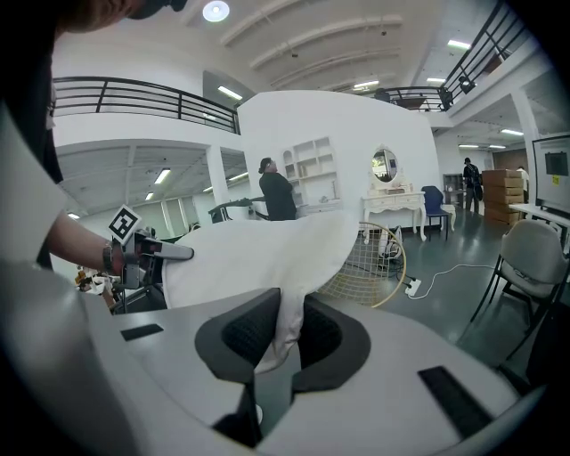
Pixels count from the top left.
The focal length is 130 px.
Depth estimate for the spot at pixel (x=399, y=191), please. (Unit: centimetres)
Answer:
168
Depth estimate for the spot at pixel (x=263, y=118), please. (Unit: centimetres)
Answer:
264
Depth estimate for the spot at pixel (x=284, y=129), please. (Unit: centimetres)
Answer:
250
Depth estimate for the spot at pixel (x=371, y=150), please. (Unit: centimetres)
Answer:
191
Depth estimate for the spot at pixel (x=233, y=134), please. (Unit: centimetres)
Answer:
286
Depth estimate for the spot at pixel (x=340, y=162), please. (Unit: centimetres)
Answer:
221
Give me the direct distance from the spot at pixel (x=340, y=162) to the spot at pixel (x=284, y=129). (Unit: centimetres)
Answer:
138
